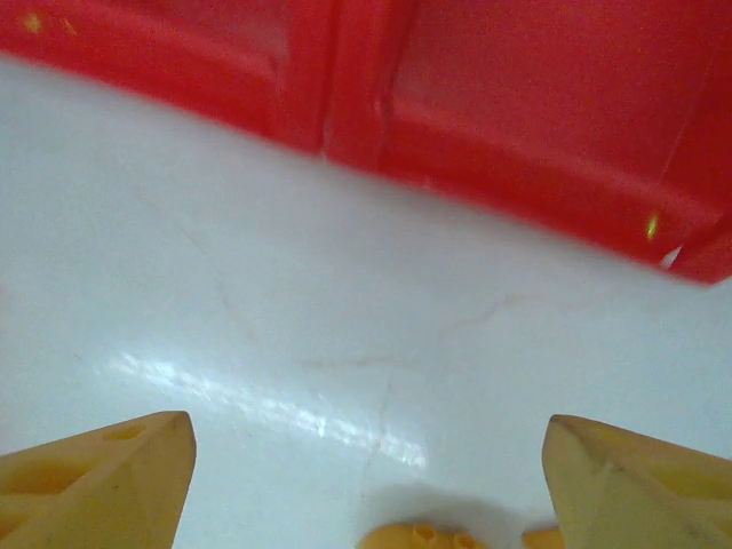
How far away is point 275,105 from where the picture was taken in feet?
0.398

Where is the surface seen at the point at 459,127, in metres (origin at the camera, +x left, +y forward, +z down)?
(-0.024, 0.113, -0.037)

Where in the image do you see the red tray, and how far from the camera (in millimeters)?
(515,137), 114 millimeters

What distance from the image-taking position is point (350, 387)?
174mm

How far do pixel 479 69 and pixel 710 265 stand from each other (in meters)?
0.092

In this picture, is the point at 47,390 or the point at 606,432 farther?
the point at 47,390

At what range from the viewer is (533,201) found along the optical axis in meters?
0.124

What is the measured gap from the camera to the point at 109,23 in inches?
4.57

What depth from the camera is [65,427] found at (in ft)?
0.609

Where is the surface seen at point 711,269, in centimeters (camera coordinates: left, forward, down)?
(-9.6, 12.3, -0.1)

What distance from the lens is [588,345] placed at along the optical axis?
166mm

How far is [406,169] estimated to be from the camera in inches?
4.95

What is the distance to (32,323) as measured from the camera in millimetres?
179

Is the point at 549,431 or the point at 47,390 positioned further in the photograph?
the point at 47,390

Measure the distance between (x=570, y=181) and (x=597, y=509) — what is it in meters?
0.078

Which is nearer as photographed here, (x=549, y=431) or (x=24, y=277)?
(x=549, y=431)

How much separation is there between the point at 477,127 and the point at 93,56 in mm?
108

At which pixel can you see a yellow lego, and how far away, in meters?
(423,533), 0.177 meters

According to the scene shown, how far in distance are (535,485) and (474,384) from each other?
49 mm
